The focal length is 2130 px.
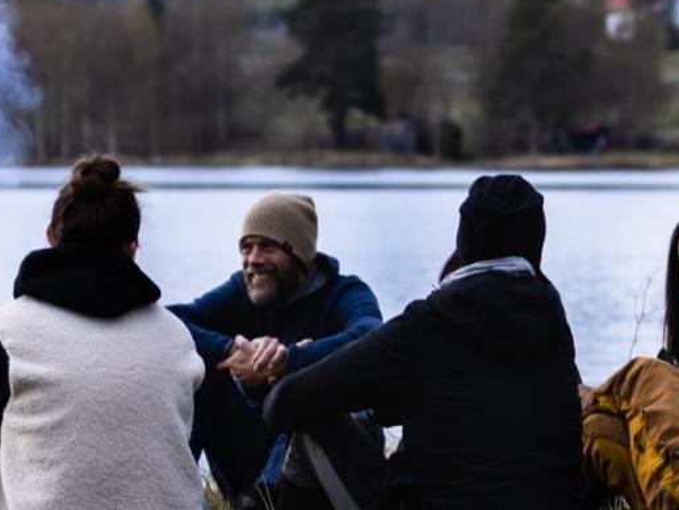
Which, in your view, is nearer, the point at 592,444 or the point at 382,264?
the point at 592,444

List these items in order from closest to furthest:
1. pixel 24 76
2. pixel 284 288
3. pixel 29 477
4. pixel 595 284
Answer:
pixel 29 477
pixel 284 288
pixel 595 284
pixel 24 76

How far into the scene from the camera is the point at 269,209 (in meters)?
7.88

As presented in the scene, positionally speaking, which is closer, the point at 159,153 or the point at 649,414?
the point at 649,414

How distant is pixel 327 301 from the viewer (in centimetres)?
813

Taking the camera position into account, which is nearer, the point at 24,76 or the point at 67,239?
the point at 67,239

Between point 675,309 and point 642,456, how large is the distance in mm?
1607

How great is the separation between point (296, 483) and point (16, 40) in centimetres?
6183

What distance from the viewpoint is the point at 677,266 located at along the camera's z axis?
27.3 feet

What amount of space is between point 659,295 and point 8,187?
42053 mm

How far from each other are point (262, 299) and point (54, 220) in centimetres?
207

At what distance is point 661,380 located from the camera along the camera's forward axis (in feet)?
22.6

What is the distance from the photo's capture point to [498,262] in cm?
635

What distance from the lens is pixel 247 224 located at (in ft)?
26.3

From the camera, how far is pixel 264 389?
7.94m

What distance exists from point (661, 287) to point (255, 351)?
20.0 m

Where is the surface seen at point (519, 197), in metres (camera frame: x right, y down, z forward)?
(0.54, -0.17, 6.36)

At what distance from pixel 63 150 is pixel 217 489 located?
69317mm

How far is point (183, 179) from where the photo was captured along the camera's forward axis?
2616 inches

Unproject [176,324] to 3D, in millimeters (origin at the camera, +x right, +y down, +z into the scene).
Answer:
(-479, 203, 6261)

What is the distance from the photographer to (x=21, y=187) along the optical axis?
214 ft

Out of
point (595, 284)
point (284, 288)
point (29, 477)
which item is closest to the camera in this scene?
point (29, 477)

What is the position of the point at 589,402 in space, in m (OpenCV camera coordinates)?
(0.83, 0.49, 7.11)
